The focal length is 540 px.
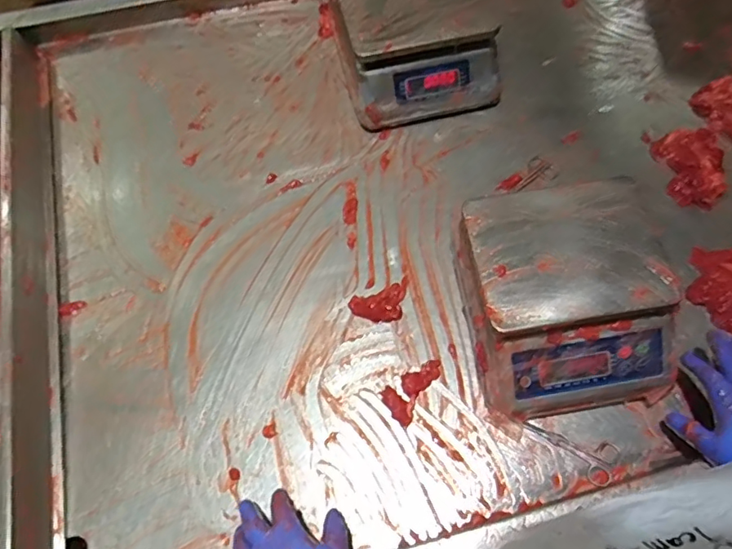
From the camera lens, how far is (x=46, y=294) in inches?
31.82

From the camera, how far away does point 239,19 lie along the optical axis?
1.056 m

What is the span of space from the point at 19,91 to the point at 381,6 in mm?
603

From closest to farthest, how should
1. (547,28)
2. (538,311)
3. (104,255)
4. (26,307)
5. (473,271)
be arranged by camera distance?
1. (538,311)
2. (473,271)
3. (26,307)
4. (104,255)
5. (547,28)

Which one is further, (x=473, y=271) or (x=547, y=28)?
(x=547, y=28)

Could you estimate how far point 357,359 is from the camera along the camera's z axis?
0.726 m

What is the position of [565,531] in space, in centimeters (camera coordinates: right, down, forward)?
(11.5, 14.9, 29.2)

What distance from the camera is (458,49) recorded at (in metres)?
0.832

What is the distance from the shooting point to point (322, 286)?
791 millimetres

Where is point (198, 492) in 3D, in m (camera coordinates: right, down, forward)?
(-0.203, 0.268, 0.666)

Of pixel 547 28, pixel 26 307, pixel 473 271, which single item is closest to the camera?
pixel 473 271

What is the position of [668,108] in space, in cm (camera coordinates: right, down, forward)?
(48.6, -26.6, 84.2)

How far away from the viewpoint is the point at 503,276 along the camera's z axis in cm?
62.0

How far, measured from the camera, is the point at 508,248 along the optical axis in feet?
2.090

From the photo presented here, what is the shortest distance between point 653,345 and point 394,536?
38.1 centimetres

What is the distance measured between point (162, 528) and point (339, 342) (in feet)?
1.013

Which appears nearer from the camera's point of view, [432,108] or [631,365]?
[631,365]

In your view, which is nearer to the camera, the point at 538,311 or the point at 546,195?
the point at 538,311

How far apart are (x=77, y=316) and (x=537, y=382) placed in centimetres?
63.4

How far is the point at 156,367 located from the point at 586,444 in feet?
1.874

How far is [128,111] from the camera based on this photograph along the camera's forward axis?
0.967 m

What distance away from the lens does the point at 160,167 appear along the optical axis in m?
0.916

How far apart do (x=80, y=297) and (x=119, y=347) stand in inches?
4.22
